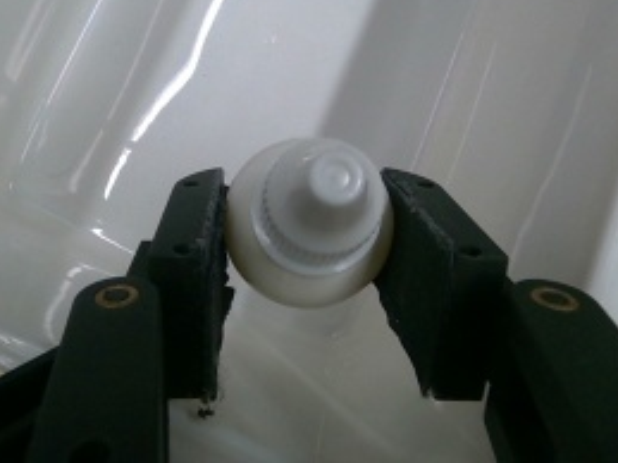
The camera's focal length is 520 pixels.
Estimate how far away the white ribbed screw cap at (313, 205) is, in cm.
9.0
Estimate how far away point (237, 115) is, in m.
0.216
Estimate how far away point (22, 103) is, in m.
0.217
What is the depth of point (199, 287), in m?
0.074
